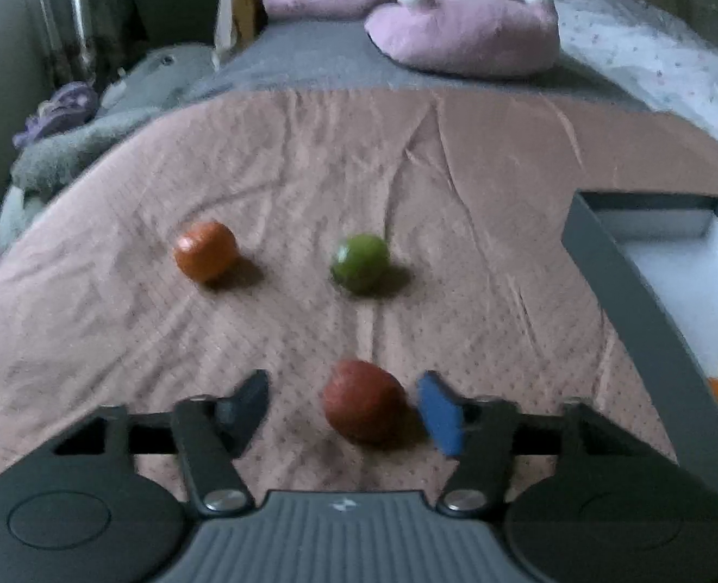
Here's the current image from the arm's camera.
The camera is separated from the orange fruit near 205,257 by 228 millimeters.
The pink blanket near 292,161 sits 335 millimeters from the camera.
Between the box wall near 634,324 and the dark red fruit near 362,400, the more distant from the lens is the box wall.
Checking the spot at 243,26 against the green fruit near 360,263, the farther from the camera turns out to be the spot at 243,26.
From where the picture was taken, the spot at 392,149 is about 345 millimeters away.
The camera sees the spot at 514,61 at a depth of 493 millimeters.
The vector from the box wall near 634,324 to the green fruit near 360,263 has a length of 159 millimeters.
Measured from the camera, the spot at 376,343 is 209 millimeters away.
